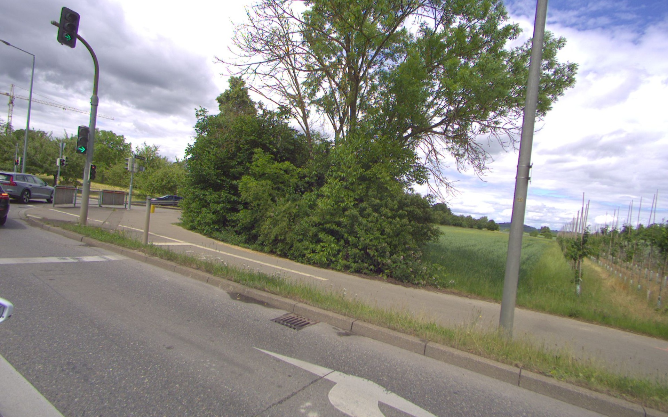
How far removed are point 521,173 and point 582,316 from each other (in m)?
6.76

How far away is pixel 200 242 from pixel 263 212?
8.44 feet

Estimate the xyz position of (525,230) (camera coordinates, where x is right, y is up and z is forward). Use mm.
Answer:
(2768, -179, 5003)

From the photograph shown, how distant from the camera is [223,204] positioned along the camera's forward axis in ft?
47.6

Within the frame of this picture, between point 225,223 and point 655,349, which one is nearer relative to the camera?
point 655,349

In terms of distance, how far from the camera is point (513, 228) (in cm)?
494

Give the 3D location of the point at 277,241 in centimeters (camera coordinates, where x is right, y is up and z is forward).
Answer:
(-215, -84, 1277)

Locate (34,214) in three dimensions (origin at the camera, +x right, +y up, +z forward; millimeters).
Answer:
(-11632, 112, 13267)

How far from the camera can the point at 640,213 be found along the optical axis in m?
17.3

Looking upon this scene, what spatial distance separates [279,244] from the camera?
39.7 feet

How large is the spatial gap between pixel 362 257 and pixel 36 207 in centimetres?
1660

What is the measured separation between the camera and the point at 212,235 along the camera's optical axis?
14.4 metres

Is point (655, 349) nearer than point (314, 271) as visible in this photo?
Yes

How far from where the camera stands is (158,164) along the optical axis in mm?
47586

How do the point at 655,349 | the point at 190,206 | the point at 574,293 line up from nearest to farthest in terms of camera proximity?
the point at 655,349 → the point at 574,293 → the point at 190,206

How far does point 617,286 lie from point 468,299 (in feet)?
47.9

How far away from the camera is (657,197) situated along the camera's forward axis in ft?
46.2

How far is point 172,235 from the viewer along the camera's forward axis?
13.2m

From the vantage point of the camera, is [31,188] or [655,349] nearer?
[655,349]

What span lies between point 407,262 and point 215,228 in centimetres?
815

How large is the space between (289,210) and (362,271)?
328 centimetres

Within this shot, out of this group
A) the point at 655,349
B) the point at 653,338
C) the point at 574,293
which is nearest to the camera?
the point at 655,349

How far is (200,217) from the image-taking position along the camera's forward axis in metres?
14.7
